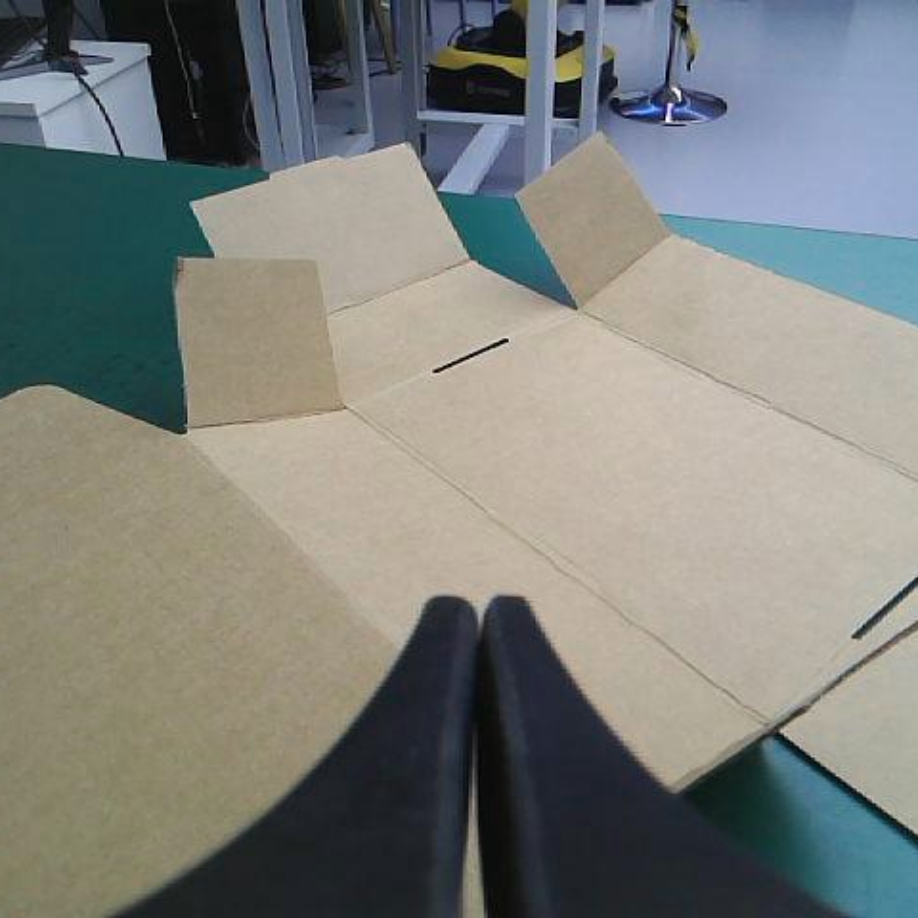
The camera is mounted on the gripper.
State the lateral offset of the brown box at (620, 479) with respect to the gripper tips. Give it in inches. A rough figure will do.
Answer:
With respect to the gripper tips, the lateral displacement of the brown box at (620, 479) is 3 in to the right.
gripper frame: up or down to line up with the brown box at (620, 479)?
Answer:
For pointing at the brown box at (620, 479), the required vertical shift in the tool frame is down.
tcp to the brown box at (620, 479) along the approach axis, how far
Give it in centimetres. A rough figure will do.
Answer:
The remaining forward travel before the fingers are even with the brown box at (620, 479) is 33 cm.
